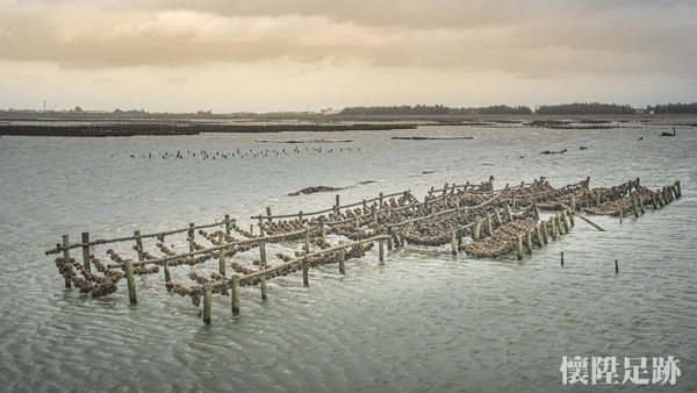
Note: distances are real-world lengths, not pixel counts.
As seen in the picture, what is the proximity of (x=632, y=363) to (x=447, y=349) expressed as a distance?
3686 millimetres

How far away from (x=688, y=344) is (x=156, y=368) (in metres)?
11.2

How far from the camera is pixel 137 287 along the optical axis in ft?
54.5

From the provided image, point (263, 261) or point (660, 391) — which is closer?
point (660, 391)

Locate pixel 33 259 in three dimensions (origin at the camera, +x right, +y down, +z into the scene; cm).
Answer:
(-1108, 222, 1972)

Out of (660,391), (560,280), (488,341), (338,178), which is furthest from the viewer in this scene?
(338,178)

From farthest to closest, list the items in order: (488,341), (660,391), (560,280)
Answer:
1. (560,280)
2. (488,341)
3. (660,391)

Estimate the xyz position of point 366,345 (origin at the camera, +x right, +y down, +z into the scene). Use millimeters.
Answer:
(396, 3287, 12359)

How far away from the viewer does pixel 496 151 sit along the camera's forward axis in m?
79.9

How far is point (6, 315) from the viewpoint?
1420 centimetres

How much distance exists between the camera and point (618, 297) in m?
15.4

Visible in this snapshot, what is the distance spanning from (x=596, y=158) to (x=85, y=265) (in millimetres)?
62247

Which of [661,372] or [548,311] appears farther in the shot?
[548,311]

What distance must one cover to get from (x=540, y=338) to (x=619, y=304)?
3597 millimetres

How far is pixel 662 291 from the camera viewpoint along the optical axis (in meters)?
15.8

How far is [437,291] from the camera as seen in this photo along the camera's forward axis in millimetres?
16375

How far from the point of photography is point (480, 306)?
1496cm

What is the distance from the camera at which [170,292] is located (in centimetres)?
1612

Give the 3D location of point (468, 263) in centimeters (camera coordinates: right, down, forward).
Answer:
(418, 232, 1952)

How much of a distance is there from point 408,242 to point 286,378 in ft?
40.8

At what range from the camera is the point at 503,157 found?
2741 inches

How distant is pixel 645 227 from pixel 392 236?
1241cm
